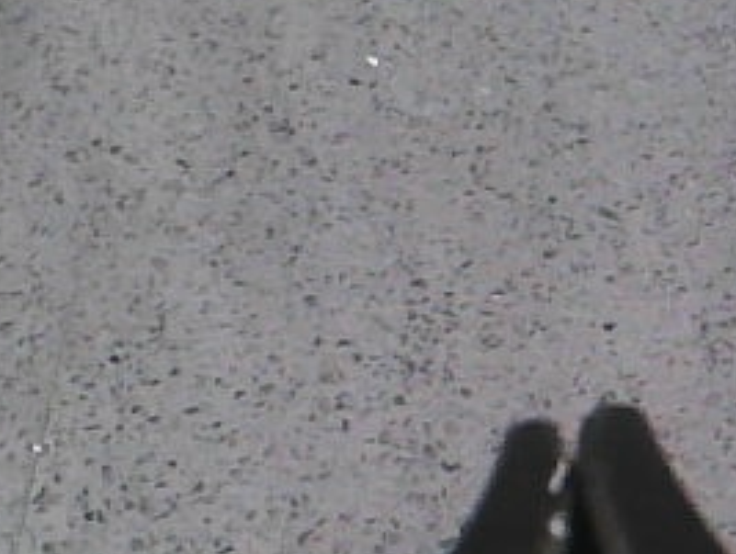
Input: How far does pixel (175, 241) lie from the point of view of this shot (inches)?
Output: Approx. 12.8 inches.
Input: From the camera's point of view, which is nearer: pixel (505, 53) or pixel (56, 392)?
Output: Pixel (56, 392).
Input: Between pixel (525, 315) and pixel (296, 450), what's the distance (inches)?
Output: Approx. 2.3 inches.
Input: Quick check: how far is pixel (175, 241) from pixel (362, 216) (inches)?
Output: Approx. 1.7 inches.
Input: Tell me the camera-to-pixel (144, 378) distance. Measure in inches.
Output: Approx. 11.9 inches.
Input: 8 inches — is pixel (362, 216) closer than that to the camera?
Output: No.
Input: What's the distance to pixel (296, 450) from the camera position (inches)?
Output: Approx. 11.4 inches.
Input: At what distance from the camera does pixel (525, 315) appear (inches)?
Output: Approx. 12.1 inches.
